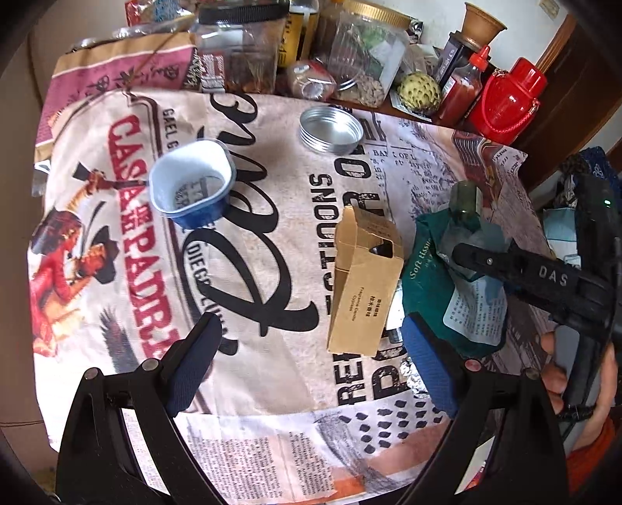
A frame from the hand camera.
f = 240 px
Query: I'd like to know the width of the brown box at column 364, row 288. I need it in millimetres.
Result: 45 mm
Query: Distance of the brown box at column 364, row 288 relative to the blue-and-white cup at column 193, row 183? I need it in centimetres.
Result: 17.7 cm
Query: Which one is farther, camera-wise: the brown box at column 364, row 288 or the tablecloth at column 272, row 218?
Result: the tablecloth
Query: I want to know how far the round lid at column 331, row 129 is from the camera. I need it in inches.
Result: 9.5 in
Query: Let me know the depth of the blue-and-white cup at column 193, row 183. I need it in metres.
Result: 0.200 m
